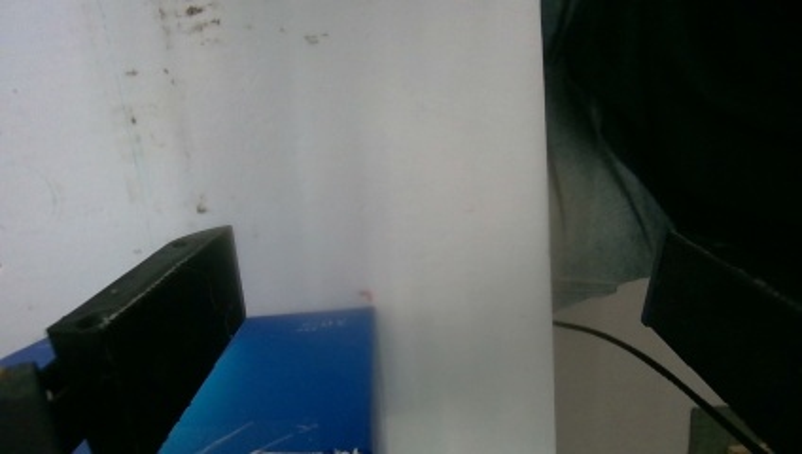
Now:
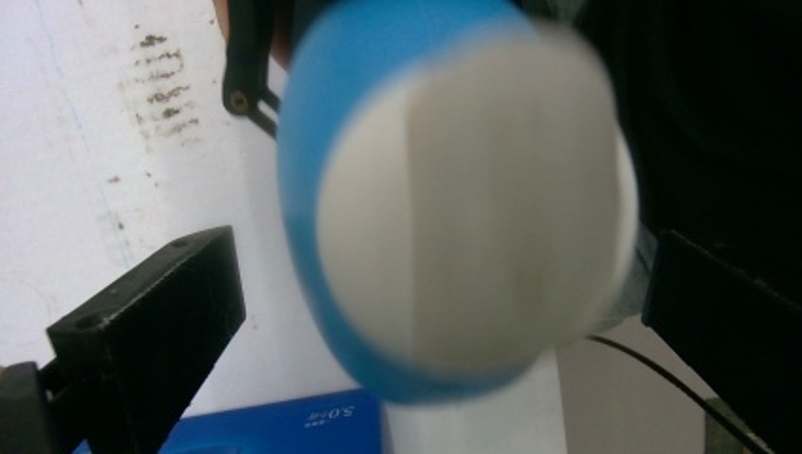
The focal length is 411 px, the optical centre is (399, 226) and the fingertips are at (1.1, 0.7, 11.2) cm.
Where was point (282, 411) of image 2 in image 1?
[275, 321]
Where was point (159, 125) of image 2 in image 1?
[181, 22]
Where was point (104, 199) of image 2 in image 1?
[120, 92]
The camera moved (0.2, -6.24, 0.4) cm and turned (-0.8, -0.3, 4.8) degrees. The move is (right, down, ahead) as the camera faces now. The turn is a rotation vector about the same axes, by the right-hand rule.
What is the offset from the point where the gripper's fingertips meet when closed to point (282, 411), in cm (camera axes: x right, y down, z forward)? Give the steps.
In image 1: (275, 321)
Lens distortion: small
With the camera's turn undone = (275, 321) rotated by (0.8, 0.3, -4.8) degrees = (286, 325)
Disparity in y = 325 - 411 = -86 px
Pixels from centre = 325 - 226 = 99 px
Depth = (focal length × move down - pixels from centre × move ahead) / disparity = (411 × (-6.24) - 99 × 0.4) / (-86) = (-2564.64 - 39.6) / (-86) = -2604.24 / (-86) = 30.3 cm
Right of the camera = (x - centre x) × depth / focal length = (282 - 399) × 30.3 / 411 = -8.6 cm
Down from the camera = (y - centre y) × depth / focal length = (411 - 226) × 30.3 / 411 = 13.6 cm
From the fingertips = (right, down, depth) - fingertips = (-8.6, 13.6, 30.3) - (1.1, 0.7, 11.2) = (-9.7, 12.9, 19.1) cm
Between the fingers? no
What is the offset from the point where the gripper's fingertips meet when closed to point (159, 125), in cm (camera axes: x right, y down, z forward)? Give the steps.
In image 1: (181, 22)
Lens distortion: small
With the camera's turn undone = (181, 22) rotated by (0.8, 0.3, -4.8) degrees = (166, 34)
Disparity in y = 34 - 125 = -91 px
Pixels from centre = 34 - 226 = -192 px
Depth = (focal length × move down - pixels from centre × move ahead) / disparity = (411 × (-6.24) - (-192) × 0.4) / (-91) = (-2564.64 - (-76.8)) / (-91) = -2487.84 / (-91) = 27.3 cm
Right of the camera ≈ -16.1 cm
Down from the camera ≈ -6.7 cm
From the fingertips = (right, down, depth) - fingertips = (-16.1, -6.7, 27.3) - (1.1, 0.7, 11.2) = (-17.2, -7.4, 16.1) cm
Between the fingers? no
